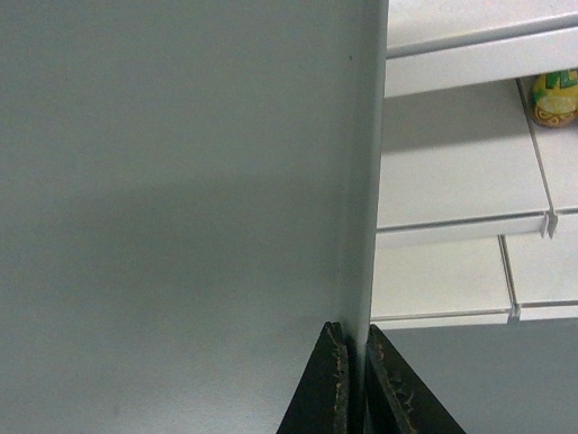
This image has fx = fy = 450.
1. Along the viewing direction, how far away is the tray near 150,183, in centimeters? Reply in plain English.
The depth is 13.0cm.
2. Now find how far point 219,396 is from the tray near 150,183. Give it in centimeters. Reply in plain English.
My estimate is 6.2cm.
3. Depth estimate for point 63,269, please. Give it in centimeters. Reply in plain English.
Maybe 12.6cm.
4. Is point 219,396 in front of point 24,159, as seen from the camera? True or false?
True.
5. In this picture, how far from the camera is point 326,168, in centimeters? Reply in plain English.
Somewhere near 11.8cm.
